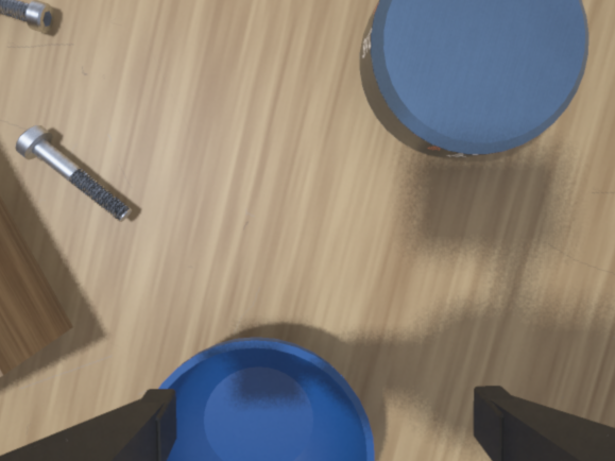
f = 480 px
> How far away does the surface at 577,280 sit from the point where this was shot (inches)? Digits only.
9.1
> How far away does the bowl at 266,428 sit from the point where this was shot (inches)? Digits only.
8.8
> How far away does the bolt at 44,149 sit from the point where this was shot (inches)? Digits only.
7.9
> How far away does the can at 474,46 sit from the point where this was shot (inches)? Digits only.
7.2
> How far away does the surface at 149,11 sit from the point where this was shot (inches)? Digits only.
8.2
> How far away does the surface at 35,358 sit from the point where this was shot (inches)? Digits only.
8.6
